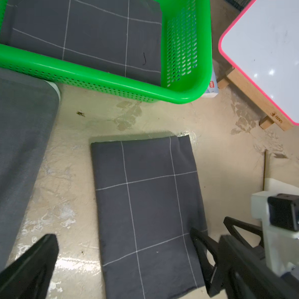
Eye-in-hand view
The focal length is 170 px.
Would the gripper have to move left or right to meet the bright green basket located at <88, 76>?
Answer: Left.
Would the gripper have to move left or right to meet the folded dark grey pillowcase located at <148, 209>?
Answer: Right.
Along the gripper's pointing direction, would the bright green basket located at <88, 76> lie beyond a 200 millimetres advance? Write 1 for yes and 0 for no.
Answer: 0
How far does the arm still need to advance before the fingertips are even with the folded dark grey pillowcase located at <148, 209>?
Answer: 5.4 inches.
